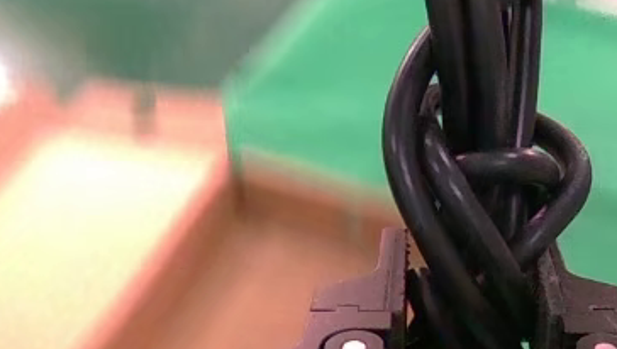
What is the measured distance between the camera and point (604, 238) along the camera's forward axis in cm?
54.3

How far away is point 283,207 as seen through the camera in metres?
0.585

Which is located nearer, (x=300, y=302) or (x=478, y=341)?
(x=478, y=341)

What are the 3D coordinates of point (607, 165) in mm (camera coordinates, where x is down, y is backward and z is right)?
(-9, -598, 253)

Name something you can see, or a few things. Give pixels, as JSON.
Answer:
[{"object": "power cord", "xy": [477, 175]}]

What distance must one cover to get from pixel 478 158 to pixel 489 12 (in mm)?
28

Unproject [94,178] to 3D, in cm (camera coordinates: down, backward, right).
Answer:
(0.5, -57.8, -15.5)

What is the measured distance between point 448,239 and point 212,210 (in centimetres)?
43.8

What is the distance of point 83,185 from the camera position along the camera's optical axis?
574mm

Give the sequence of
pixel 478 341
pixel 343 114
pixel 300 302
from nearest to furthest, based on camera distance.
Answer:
1. pixel 478 341
2. pixel 300 302
3. pixel 343 114

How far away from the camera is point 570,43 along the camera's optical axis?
719mm

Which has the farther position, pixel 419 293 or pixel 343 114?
pixel 343 114

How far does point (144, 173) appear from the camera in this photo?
576 mm

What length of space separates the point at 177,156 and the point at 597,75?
0.392m

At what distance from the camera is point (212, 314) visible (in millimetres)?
543

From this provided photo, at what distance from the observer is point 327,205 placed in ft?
1.843

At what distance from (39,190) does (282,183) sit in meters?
0.174

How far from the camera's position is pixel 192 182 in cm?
56.5
